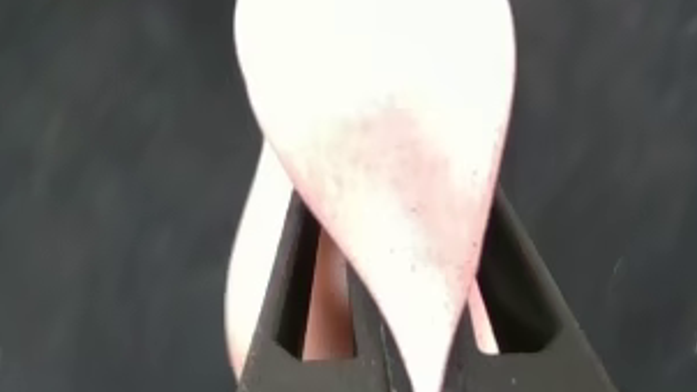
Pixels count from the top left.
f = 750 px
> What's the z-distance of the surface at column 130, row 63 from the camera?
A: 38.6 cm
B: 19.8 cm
B: 19.8 cm
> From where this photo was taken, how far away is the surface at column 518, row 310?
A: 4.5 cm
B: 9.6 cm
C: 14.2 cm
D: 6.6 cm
B: 9.6 cm
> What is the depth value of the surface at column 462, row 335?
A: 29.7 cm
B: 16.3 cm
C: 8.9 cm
C: 8.9 cm
